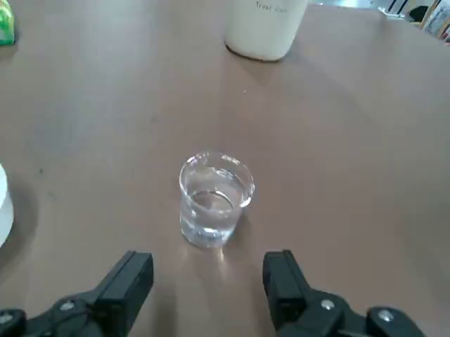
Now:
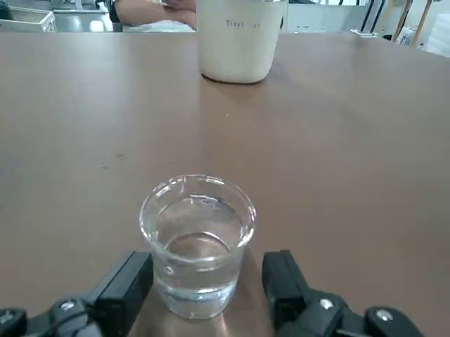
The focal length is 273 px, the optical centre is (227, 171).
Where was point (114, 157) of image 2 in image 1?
[150, 120]
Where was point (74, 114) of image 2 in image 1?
[114, 75]
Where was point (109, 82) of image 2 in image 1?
[142, 44]
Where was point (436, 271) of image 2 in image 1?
[380, 240]
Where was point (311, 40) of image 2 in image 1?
[336, 16]
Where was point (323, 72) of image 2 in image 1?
[338, 56]
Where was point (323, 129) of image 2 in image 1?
[325, 116]
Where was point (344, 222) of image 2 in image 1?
[323, 197]
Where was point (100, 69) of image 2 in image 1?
[134, 29]
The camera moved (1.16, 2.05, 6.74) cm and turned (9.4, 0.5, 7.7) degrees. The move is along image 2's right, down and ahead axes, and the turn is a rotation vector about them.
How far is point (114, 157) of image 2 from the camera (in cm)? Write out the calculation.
Same point in image 1: (150, 120)
Lens distortion: small
Without the rotation = (150, 120) rotated by (-9.4, -0.5, -7.7) degrees = (145, 176)
Shift in x = 145 - 114 = 31 px
Pixels from centre = 145 - 227 = -82 px
Depth = (focal length * move right - pixels from centre * move ahead) / shift = (273 * 1.16 - (-82) * 6.74) / 31 = (316.68 - (-552.68)) / 31 = 869.36 / 31 = 28.0 cm
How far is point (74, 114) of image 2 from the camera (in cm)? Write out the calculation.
Same point in image 1: (114, 75)
Lens distortion: small
Without the rotation = (114, 75) rotated by (-9.4, -0.5, -7.7) degrees = (107, 138)
Shift in x = 107 - 74 = 33 px
Pixels from centre = 107 - 227 = -120 px
Depth = (focal length * move right - pixels from centre * move ahead) / shift = (273 * 1.16 - (-120) * 6.74) / 33 = (316.68 - (-808.8)) / 33 = 1125.48 / 33 = 34.1 cm
